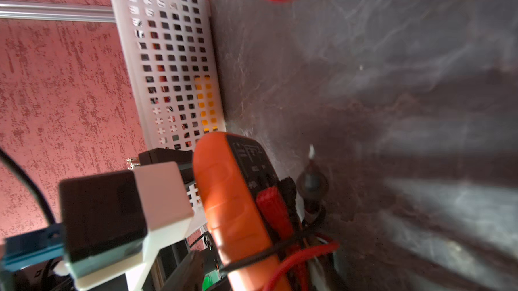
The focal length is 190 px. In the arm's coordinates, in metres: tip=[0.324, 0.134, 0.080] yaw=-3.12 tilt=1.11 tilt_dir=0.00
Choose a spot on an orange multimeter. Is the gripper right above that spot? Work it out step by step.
Orange multimeter: at (242, 238)
Where the gripper would land: (349, 216)
Error right in the picture ≈ 0.006 m (measured parallel to the ground, though from here the point appears left of the landing spot)
Error up in the picture ≈ 0.024 m (measured parallel to the ground, though from here the point appears below the landing spot)
Picture right, in the arm's axes = (cos(yaw), sin(yaw)) = (cos(-3.12), sin(-3.12)) = (-1.000, -0.022)
Picture up, in the arm's axes = (-sin(yaw), cos(yaw)) = (0.022, -1.000)
Move = error right × picture right + error up × picture up = 0.006 × (-1.000, -0.022) + 0.024 × (0.022, -1.000) = (-0.005, -0.024) m
Goal = tip + move = (0.324, 0.134) + (-0.005, -0.024) = (0.319, 0.110) m
Distance to move = √((-0.005)² + (-0.024)²) = 0.025 m
Lined up (within 0.02 m)? 0.025 ≥ 0.02, so no
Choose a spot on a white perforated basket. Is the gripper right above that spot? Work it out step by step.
White perforated basket: at (161, 13)
Where the gripper would land: (349, 216)
Error right in the picture ≈ -0.205 m
Error up in the picture ≈ 0.121 m
Picture right, in the arm's axes = (cos(yaw), sin(yaw)) = (cos(-3.12), sin(-3.12)) = (-1.000, -0.022)
Picture up, in the arm's axes = (-sin(yaw), cos(yaw)) = (0.022, -1.000)
Move = error right × picture right + error up × picture up = -0.205 × (-1.000, -0.022) + 0.121 × (0.022, -1.000) = (0.208, -0.116) m
Goal = tip + move = (0.324, 0.134) + (0.208, -0.116) = (0.532, 0.018) m
Distance to move = √(0.208² + (-0.116)²) = 0.238 m
Lined up (within 0.02 m)? 0.238 ≥ 0.02, so no
